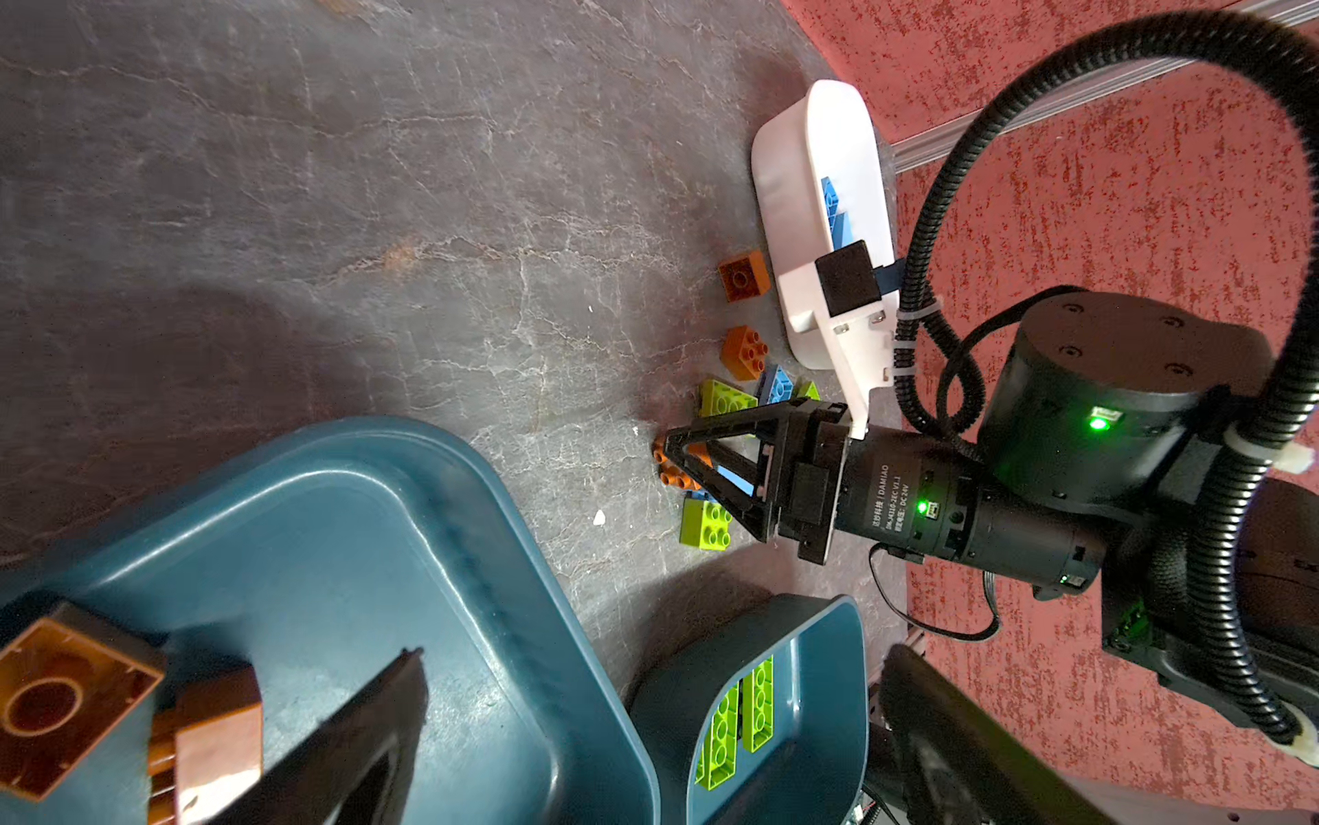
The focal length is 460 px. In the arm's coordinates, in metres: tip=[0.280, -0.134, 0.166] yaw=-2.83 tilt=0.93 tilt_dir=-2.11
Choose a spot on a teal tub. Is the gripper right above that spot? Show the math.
Teal tub: pixel (401, 543)
Going straight down, the gripper lands at: (395, 562)
Error right in the picture ≈ 0.002 m
Error up in the picture ≈ 0.008 m
Picture right, in the arm's axes = (cos(yaw), sin(yaw)) = (cos(-2.83), sin(-2.83)) = (-0.952, -0.307)
Picture up, in the arm's axes = (-sin(yaw), cos(yaw)) = (0.307, -0.952)
Move = error right × picture right + error up × picture up = 0.002 × (-0.952, -0.307) + 0.008 × (0.307, -0.952) = (0.001, -0.008) m
Goal = tip + move = (0.280, -0.134) + (0.001, -0.008) = (0.281, -0.142) m
Distance to move = √(0.001² + (-0.008)²) = 0.008 m
Lined up (within 0.02 m)? 0.008 < 0.02, so yes
